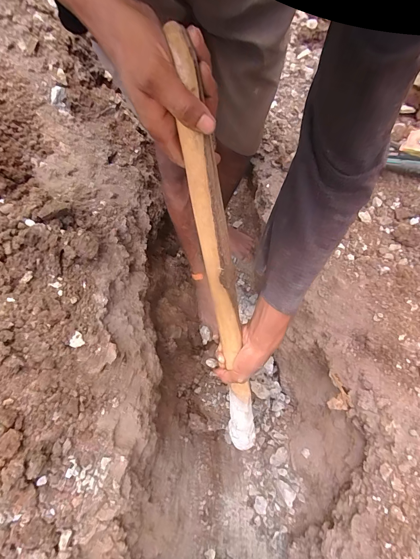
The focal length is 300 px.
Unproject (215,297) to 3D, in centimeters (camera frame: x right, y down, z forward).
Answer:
(0.8, 2.5, 40.4)

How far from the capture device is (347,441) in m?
0.602

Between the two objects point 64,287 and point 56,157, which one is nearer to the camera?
point 64,287

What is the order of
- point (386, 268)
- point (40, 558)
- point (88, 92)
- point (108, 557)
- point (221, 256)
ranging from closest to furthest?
point (221, 256)
point (40, 558)
point (108, 557)
point (386, 268)
point (88, 92)

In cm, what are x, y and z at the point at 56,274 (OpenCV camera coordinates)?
(-28.2, -0.9, 55.3)

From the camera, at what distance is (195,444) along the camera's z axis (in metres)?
0.758

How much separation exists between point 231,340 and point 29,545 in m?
0.408

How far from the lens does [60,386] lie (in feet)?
1.652

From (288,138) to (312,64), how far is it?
31.1 cm

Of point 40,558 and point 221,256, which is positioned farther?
point 40,558

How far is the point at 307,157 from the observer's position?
315 millimetres

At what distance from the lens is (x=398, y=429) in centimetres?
49.0

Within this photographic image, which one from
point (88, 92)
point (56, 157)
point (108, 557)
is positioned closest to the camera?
point (108, 557)

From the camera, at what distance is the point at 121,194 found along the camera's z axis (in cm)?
72.1

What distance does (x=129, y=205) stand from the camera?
2.367 feet

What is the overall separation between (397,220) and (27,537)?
85.2 centimetres

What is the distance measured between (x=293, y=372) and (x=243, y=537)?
1.287 ft

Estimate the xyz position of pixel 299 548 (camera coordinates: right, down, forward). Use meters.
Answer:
(0.176, 0.528, 0.590)

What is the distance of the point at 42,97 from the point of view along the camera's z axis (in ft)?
2.187

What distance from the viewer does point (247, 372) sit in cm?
47.1

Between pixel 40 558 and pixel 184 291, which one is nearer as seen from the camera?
pixel 40 558

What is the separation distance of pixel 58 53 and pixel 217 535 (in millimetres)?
1157

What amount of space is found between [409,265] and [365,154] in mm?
391
